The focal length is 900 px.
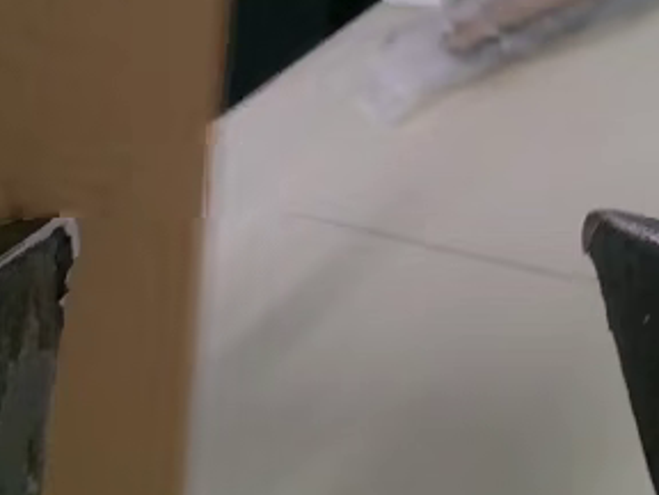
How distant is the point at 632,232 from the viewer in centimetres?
9.5

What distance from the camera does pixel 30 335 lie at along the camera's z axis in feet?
0.267

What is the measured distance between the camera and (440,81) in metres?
0.681

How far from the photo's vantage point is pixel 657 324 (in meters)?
0.089

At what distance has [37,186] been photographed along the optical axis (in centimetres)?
10.6

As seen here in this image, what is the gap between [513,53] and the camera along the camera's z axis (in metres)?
0.672

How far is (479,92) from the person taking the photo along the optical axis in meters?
0.655
